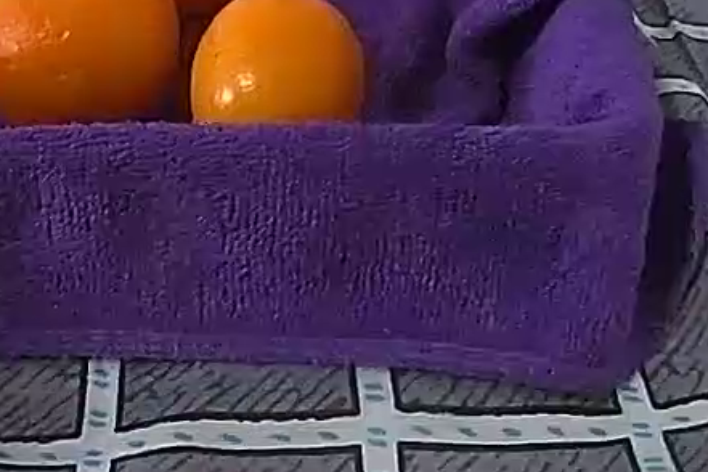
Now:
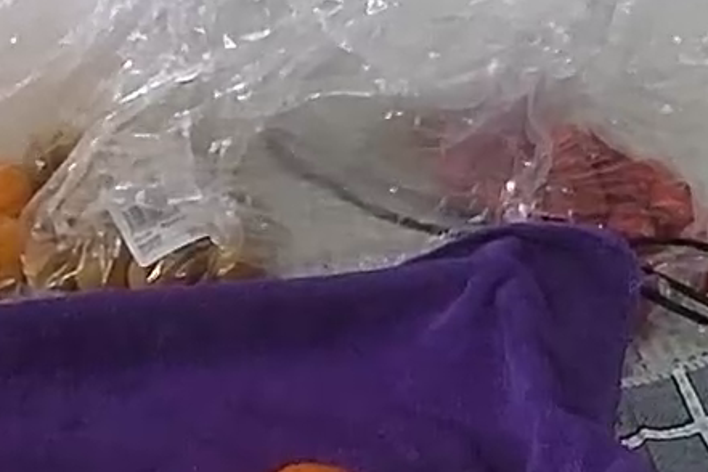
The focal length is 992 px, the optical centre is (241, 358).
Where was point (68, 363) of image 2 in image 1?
out of view
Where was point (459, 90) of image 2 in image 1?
out of view
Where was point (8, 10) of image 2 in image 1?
out of view
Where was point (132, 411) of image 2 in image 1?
out of view
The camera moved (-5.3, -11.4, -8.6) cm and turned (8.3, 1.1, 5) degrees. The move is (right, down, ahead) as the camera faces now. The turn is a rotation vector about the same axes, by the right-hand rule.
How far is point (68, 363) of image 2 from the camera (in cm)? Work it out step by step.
Same point in image 1: out of view, so can't triangulate
Estimated depth ≈ 37.9 cm
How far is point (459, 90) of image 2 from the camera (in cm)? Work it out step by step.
Same point in image 1: out of view, so can't triangulate
Estimated depth ≈ 35.6 cm
